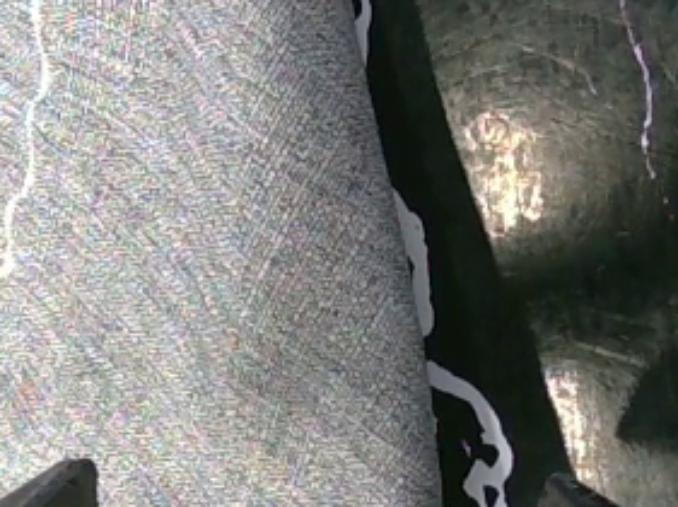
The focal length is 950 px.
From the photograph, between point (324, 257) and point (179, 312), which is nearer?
point (324, 257)

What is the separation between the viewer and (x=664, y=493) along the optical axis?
15.6 centimetres

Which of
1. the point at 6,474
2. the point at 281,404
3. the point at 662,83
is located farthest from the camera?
the point at 6,474

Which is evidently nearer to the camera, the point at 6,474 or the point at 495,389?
the point at 495,389

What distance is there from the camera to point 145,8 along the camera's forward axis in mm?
167

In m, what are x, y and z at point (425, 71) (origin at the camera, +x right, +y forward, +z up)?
(0.014, 0.163, 0.030)

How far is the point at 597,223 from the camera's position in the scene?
0.501 ft

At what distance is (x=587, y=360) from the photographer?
0.158m

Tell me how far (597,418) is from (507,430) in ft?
0.056

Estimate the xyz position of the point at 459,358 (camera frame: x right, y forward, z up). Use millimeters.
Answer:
(22, 171, -19)

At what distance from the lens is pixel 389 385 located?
15.8 cm

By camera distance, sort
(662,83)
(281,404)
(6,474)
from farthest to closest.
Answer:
(6,474), (281,404), (662,83)

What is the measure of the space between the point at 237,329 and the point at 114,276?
1.35 inches

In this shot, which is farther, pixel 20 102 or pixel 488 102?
pixel 20 102

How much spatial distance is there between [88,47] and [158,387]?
65 mm

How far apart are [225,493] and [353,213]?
6.1 cm

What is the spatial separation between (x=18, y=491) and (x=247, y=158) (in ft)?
0.209

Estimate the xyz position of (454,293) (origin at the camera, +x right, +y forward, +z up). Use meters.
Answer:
(0.020, 0.169, -0.007)

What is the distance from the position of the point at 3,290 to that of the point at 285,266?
3.31 inches

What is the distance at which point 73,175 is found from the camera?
0.623 ft

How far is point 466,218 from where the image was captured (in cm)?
16.5

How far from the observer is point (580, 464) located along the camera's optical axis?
163 millimetres

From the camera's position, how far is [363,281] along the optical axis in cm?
15.6
